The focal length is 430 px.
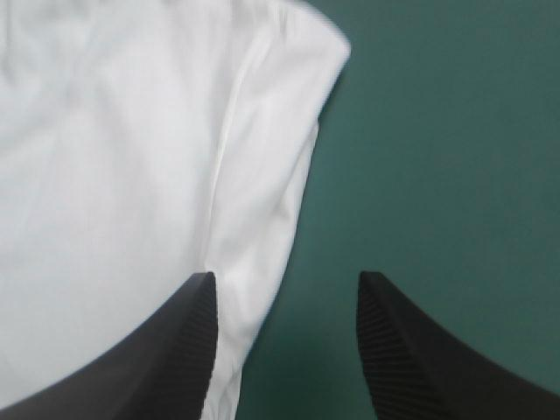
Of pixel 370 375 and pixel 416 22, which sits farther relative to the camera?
pixel 416 22

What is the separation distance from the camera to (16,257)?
262mm

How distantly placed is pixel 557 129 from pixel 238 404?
265 mm

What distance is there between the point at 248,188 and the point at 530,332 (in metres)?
0.183

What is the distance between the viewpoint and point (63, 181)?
27.5 cm

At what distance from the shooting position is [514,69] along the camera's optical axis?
0.301 meters

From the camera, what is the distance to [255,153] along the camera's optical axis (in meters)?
0.263

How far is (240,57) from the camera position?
11.55 inches

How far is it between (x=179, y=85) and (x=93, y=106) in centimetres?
5.9

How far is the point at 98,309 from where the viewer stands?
0.825ft

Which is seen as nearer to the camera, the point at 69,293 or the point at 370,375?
the point at 370,375

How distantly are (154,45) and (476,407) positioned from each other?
0.280 meters

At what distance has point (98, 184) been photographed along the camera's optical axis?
0.898ft

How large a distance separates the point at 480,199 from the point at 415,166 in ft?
0.148

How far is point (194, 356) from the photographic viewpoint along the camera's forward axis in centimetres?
9.7

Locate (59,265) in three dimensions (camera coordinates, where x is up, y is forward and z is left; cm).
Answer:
(-4.5, 26.0, 13.1)

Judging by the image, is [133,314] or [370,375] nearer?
[370,375]

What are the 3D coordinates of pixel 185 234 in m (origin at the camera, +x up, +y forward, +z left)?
(-0.027, 0.261, 0.057)

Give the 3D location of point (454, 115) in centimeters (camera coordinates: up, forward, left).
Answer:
(4.9, 29.2, -11.8)

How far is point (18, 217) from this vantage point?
10.59 inches

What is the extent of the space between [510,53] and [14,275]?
353 millimetres
